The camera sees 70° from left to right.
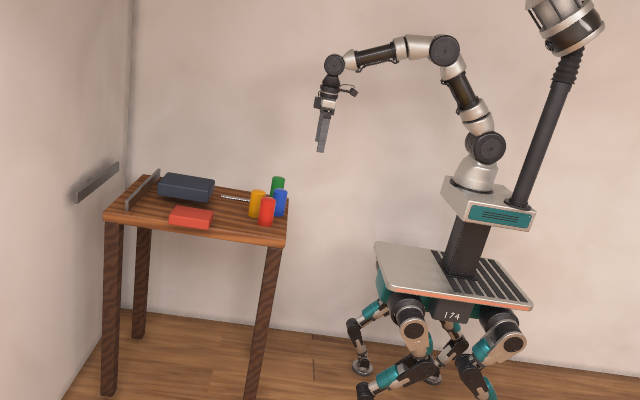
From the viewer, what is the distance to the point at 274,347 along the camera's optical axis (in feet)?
7.162

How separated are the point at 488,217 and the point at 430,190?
593 mm

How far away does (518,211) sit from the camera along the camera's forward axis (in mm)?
1494

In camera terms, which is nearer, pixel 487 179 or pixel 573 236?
pixel 487 179

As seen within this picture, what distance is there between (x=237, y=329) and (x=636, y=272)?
6.628 feet

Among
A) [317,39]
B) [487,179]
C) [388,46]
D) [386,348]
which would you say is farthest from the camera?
[386,348]

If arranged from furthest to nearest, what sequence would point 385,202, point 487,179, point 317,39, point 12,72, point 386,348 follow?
point 386,348 → point 385,202 → point 317,39 → point 487,179 → point 12,72

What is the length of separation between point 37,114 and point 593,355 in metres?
2.776

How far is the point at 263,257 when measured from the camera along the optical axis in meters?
2.169

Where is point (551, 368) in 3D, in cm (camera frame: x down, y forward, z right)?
(91.0, 244.9, 125.0)

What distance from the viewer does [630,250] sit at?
2232 mm

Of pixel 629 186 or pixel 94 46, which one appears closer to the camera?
pixel 94 46

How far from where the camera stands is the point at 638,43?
187.9 cm

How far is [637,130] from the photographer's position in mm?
2013

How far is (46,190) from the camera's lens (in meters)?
1.326

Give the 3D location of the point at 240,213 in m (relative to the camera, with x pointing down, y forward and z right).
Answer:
(0.049, 1.647, -0.289)

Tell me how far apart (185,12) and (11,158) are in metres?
0.933

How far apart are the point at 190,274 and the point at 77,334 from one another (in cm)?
56.2

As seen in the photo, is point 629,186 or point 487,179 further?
point 629,186

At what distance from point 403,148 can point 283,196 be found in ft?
2.114

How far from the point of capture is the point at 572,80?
134.9cm

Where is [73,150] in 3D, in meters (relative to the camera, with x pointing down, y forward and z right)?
(-0.159, 1.457, -0.792)

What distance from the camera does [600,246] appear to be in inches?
87.29
